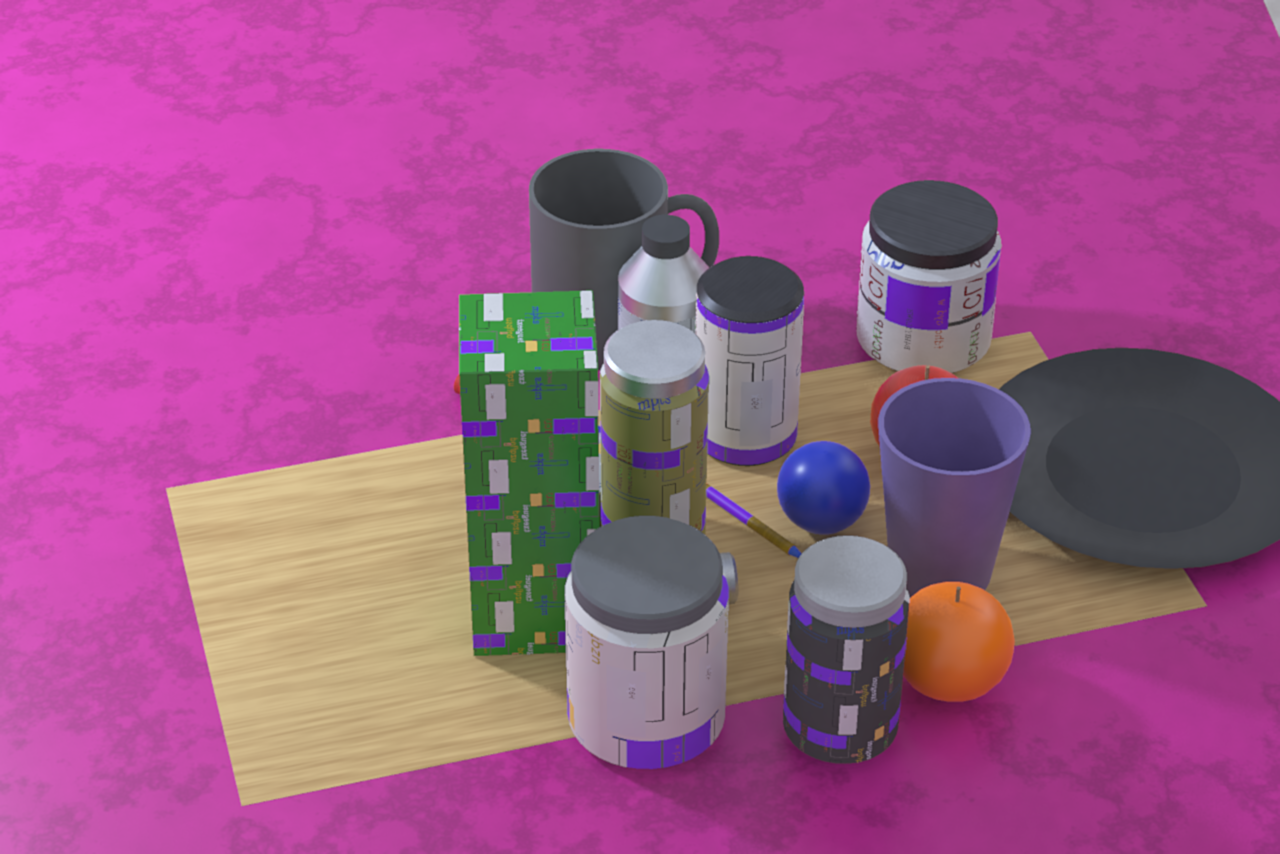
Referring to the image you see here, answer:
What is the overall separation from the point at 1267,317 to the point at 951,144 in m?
0.28

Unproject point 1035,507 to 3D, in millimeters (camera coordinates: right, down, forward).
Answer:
(242, 49, 1699)

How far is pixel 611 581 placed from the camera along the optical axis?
1.49 m

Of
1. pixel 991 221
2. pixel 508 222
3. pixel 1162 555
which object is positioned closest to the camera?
pixel 1162 555

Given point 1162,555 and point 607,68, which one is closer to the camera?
point 1162,555

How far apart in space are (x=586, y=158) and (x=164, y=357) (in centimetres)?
30.8

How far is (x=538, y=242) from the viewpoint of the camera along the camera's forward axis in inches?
70.17

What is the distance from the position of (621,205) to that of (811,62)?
0.33m

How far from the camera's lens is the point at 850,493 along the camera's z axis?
1.66m

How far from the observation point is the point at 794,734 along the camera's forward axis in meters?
1.55

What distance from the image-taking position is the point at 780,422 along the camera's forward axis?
1.73 meters

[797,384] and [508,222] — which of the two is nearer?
[797,384]

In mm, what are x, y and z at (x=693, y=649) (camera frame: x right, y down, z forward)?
(29, 120, 1491)

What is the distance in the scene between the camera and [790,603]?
1504 mm

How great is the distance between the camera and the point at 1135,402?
5.868 ft

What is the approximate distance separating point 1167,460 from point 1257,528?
0.282ft

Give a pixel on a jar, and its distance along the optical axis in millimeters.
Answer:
(646, 642), 1480 millimeters

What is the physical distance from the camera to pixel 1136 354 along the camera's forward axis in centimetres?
180.9
